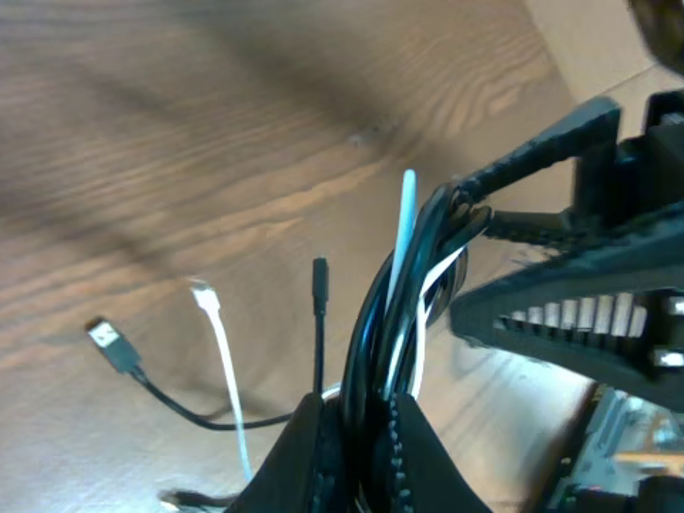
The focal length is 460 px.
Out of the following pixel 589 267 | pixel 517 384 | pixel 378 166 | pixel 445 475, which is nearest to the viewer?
pixel 445 475

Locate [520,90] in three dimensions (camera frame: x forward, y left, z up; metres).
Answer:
(0.702, -0.277, 0.257)

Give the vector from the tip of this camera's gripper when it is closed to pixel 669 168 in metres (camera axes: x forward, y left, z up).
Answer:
(0.048, -0.102, 0.062)

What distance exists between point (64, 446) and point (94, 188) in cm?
16.3

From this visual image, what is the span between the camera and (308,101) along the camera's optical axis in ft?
1.47

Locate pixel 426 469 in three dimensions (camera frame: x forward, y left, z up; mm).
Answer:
(64, -12, -30)

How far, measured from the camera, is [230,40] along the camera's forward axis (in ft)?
1.35

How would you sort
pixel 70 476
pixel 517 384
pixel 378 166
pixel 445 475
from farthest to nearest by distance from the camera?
pixel 517 384
pixel 378 166
pixel 70 476
pixel 445 475

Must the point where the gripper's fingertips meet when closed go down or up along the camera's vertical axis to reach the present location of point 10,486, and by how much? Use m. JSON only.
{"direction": "down", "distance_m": 0.091}

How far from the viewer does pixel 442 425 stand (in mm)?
443

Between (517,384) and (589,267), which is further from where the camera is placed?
(517,384)

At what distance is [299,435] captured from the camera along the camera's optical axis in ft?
0.24

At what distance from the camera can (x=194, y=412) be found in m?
0.32

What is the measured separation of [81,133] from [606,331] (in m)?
0.34

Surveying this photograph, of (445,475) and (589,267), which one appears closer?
(445,475)

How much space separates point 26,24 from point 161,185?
13.5 centimetres

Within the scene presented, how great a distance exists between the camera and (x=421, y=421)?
79 millimetres

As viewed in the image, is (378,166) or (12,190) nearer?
(12,190)

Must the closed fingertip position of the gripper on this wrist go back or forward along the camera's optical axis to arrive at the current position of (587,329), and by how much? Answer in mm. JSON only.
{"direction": "forward", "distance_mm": 41}

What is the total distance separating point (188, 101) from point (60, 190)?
12.2cm

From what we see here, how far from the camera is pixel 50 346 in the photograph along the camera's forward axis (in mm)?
282

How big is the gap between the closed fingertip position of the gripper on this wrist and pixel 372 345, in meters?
0.02

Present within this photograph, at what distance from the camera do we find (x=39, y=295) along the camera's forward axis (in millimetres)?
285

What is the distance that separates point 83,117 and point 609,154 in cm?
32.5

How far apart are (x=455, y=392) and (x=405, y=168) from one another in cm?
24.1

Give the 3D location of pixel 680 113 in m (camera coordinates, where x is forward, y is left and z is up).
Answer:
(0.166, -0.126, 0.053)

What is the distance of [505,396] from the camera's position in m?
0.51
